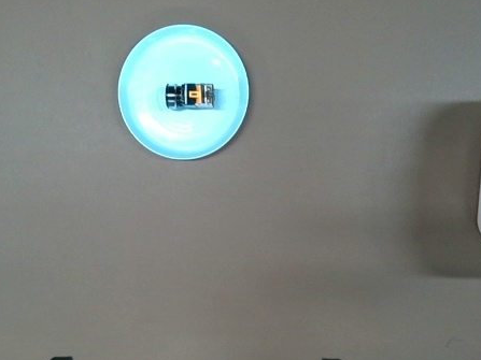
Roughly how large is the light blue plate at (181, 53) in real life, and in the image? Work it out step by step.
Physical size ≈ 18.7 cm
Edge pixels: (183, 25), (183, 159)
Size in pixels = 159 − 25 = 134 px
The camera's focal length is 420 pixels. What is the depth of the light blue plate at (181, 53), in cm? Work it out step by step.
Depth = focal length × physical size / size in pixels = 420 × 18.7 / 134 = 58.6 cm
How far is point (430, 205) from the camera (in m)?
0.613
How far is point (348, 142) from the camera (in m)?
0.605
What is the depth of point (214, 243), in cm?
63.3
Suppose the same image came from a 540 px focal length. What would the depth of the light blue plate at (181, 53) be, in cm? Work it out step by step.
Depth = focal length × physical size / size in pixels = 540 × 18.7 / 134 = 75.4 cm
